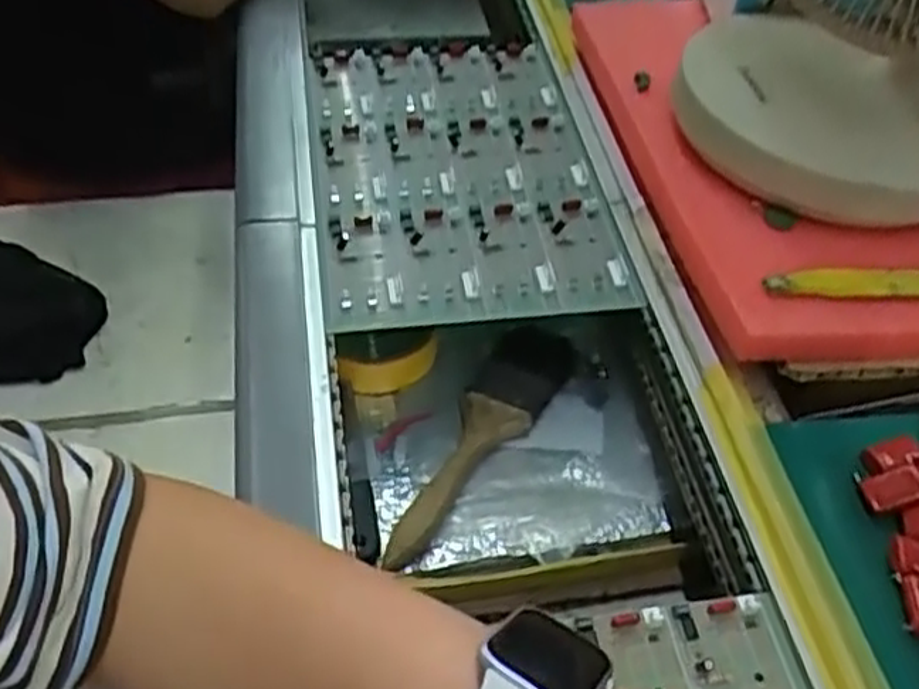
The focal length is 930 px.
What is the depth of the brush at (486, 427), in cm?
57.0
